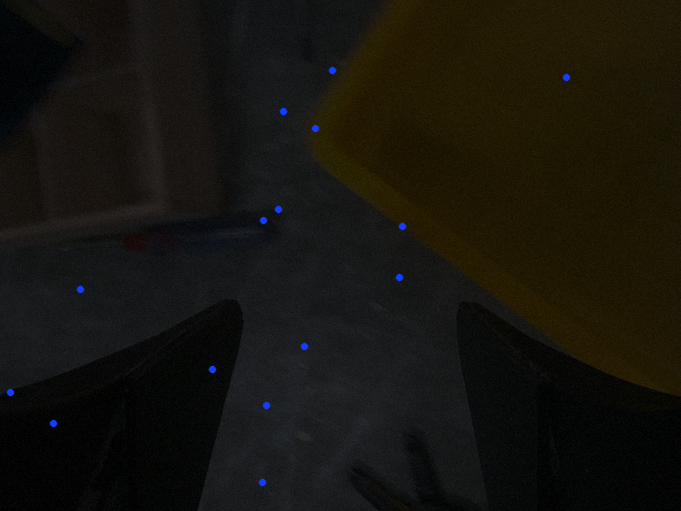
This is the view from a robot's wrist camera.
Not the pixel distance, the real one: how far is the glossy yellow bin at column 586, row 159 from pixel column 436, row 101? Roughly 8.4cm
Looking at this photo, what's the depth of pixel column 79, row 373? Roughly 9.1cm
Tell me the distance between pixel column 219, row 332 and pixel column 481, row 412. Roughly 7.4cm
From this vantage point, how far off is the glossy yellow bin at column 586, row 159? Roughly 22.8cm
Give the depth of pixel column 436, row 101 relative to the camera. Roughly 25.0cm
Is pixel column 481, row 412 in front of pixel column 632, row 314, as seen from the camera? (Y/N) Y
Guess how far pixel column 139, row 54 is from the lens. Roughly 24.8cm
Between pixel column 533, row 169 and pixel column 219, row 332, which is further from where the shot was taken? Pixel column 533, row 169
